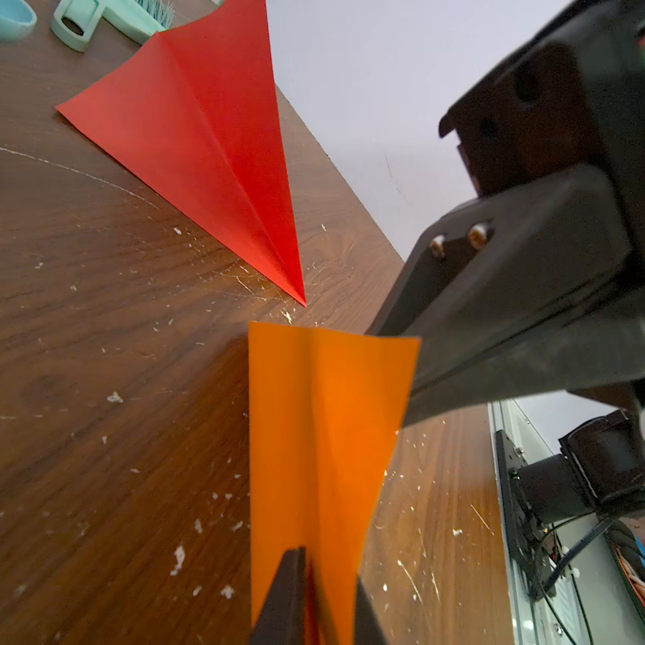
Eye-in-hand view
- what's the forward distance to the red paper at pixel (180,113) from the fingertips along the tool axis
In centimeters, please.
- Around 28.0 cm forward.
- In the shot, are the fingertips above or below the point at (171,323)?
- The fingertips appear below the point at (171,323) in the shot.
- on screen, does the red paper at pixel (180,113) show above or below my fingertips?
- The red paper at pixel (180,113) appears above the fingertips in the photo.
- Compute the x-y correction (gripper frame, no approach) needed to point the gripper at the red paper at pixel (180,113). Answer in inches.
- Go 4.2 in to the left and 4.6 in up.
